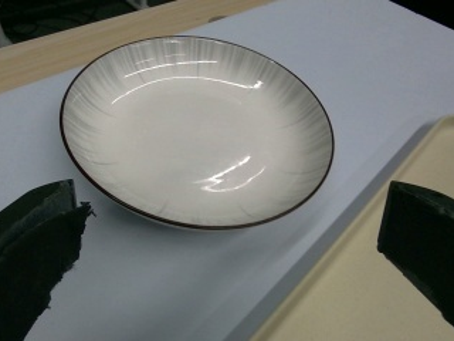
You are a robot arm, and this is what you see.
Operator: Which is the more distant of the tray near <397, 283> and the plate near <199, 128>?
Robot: the plate
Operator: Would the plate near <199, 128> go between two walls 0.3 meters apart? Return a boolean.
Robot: true
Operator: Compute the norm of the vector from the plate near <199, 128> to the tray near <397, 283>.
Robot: approximately 0.168 meters
